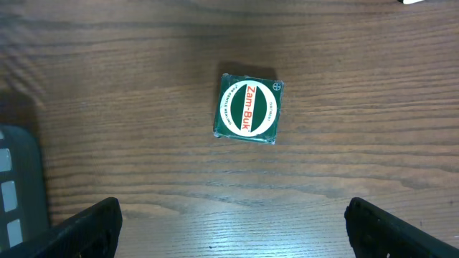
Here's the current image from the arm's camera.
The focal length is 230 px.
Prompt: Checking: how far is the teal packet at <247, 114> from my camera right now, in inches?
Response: 9.1

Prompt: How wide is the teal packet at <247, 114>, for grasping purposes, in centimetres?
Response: 6.1

